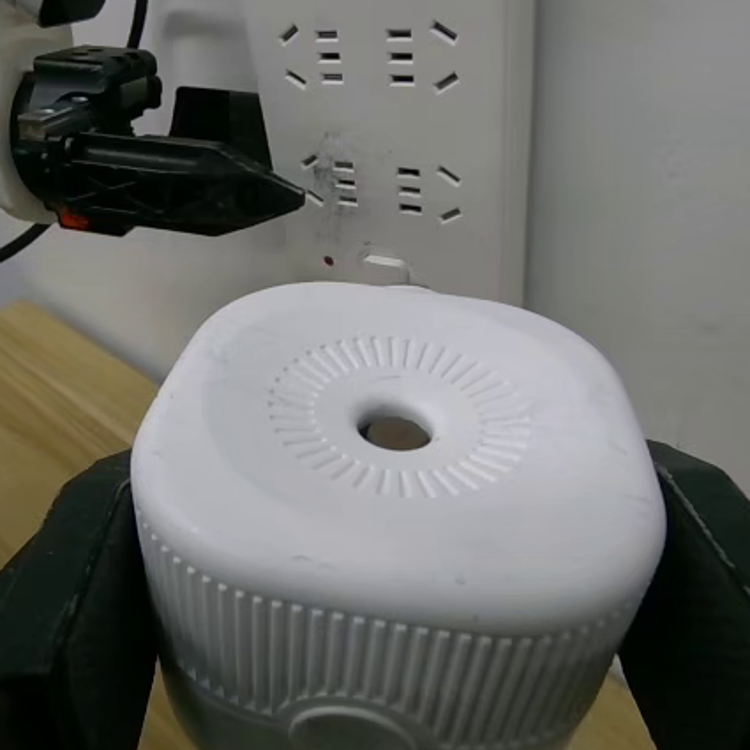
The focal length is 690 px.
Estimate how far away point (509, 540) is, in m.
0.065
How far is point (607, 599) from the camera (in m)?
0.063
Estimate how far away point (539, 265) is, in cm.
24.0
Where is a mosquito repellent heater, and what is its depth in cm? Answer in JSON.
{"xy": [401, 493], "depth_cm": 7.0}
